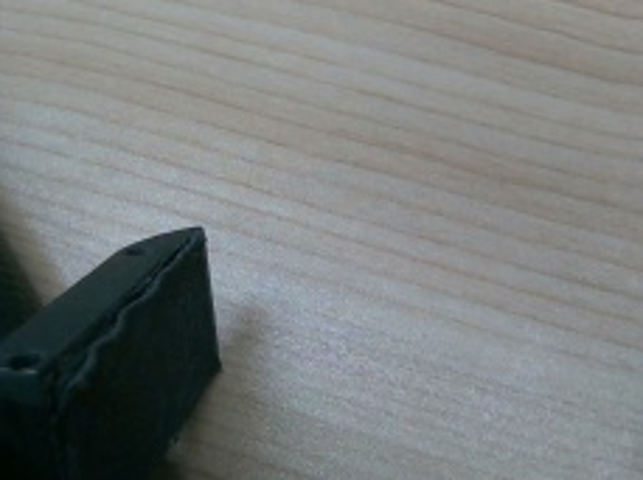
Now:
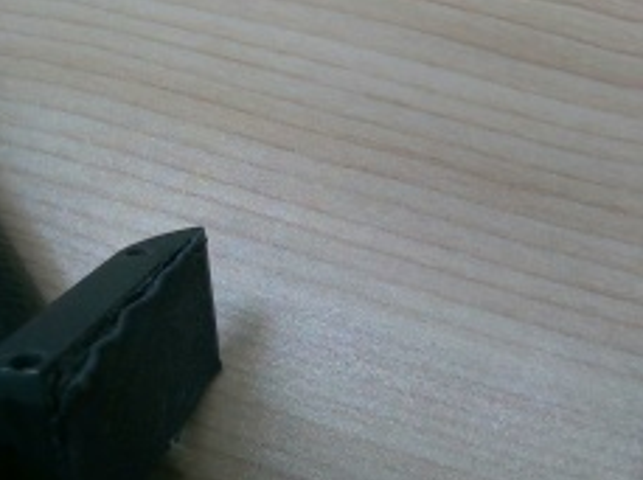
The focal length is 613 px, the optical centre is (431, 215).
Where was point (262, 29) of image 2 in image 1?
[255, 26]
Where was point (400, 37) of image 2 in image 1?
[392, 34]
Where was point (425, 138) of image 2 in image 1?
[417, 134]
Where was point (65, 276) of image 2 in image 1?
[58, 271]
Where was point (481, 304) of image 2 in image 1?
[472, 297]
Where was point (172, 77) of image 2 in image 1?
[165, 73]
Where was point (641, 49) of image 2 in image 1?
[631, 44]
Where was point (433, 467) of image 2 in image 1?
[424, 458]
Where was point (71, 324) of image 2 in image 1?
on the gripper
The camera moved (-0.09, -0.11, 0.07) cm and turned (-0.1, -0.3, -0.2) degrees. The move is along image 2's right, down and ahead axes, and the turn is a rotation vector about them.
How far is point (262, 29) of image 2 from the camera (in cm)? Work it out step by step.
Same point in image 1: (255, 26)
Lens distortion: small
Corrected for the turn = (255, 26) rotated by (0.1, 0.3, 0.2) degrees = (259, 25)
Disparity in y = 25 − 29 = -4 px, too small to triangulate
Depth by eye ≈ 13.1 cm
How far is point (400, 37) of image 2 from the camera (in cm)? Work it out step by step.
Same point in image 1: (392, 34)
Lens distortion: small
Corrected for the turn = (392, 34) rotated by (0.1, 0.3, 0.2) degrees = (396, 33)
Disparity in x = 396 − 400 = -4 px, too small to triangulate
Depth by eye ≈ 13.0 cm
